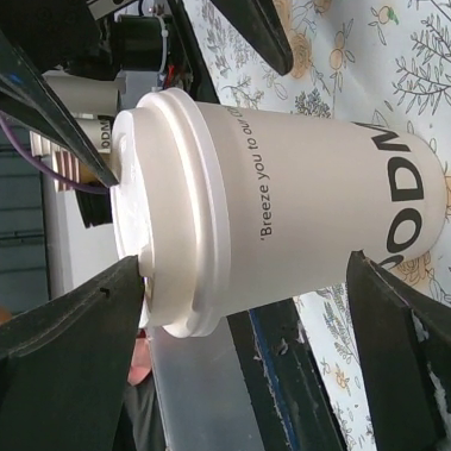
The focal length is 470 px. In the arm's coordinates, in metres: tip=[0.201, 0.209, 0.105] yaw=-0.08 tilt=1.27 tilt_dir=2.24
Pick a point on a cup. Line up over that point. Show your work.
Cup: pixel (243, 207)
Spot straight below the gripper: (246, 266)
Error right in the picture: about 0.005 m
Error up in the picture: about 0.019 m
Picture right, in the arm's axes = (cos(yaw), sin(yaw)) = (cos(-0.08), sin(-0.08)) = (0.997, -0.080)
Picture up, in the arm's axes = (-sin(yaw), cos(yaw)) = (0.080, 0.997)
Move = error right * picture right + error up * picture up = 0.005 * (0.997, -0.080) + 0.019 * (0.080, 0.997) = (0.007, 0.019) m
New position = tip + move = (0.201, 0.209) + (0.007, 0.019) = (0.208, 0.228) m
Length of the move = sqrt(0.007^2 + 0.019^2) = 0.02025 m
Lined up before moving (within 0.02 m)? 0.02025 >= 0.02, so no
